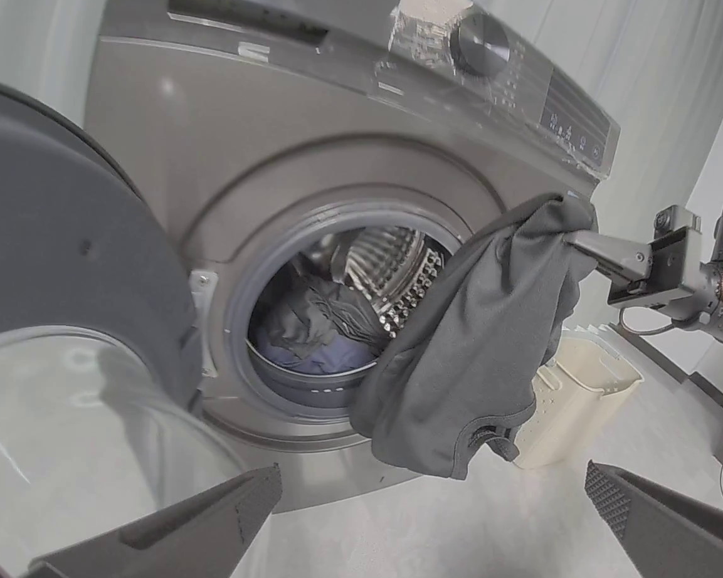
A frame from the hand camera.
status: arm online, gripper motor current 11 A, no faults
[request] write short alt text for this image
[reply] Robot gripper holding a grey garment by an open washing machine.
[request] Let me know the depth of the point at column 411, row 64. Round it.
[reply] 9 inches.
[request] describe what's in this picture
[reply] A gripper holds up a dark grey garment in front of an open front-loading washing machine with more clothes in the drum and a cream basket on the floor nearby.
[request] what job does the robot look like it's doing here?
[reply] Loading or unloading laundry
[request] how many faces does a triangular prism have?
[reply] Five
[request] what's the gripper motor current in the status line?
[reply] 11 A
